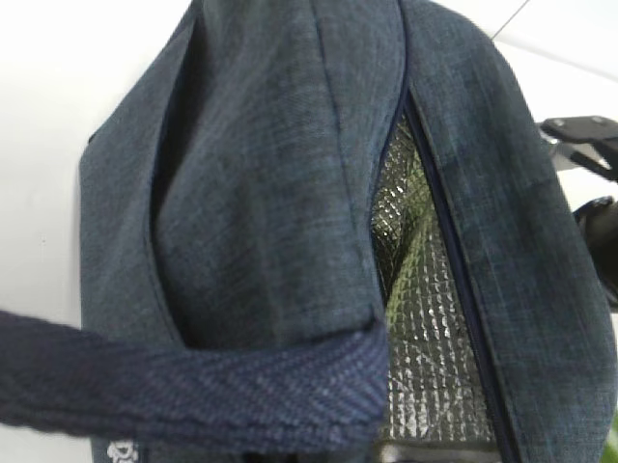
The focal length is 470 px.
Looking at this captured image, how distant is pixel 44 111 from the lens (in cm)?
26.5

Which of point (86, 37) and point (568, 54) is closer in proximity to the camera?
point (86, 37)

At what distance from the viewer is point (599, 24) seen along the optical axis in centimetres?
51.0

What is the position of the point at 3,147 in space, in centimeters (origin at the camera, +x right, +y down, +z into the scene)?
(-16.2, -3.8, 25.1)

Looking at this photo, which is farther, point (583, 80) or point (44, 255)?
point (583, 80)

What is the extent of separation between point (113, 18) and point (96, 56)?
0.035 metres

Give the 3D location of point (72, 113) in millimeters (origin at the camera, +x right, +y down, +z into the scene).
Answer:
(-135, -60, 271)

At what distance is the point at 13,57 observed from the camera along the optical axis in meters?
0.270

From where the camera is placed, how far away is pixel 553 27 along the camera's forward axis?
0.512m

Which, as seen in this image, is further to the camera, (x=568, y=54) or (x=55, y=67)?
(x=568, y=54)

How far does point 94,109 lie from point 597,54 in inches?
20.43

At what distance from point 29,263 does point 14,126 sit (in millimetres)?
77

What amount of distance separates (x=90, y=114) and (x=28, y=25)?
68mm

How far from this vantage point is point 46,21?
0.947 feet

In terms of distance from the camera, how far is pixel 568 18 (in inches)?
19.88

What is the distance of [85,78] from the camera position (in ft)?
0.922

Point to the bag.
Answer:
(252,193)

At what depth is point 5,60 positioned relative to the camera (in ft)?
0.877
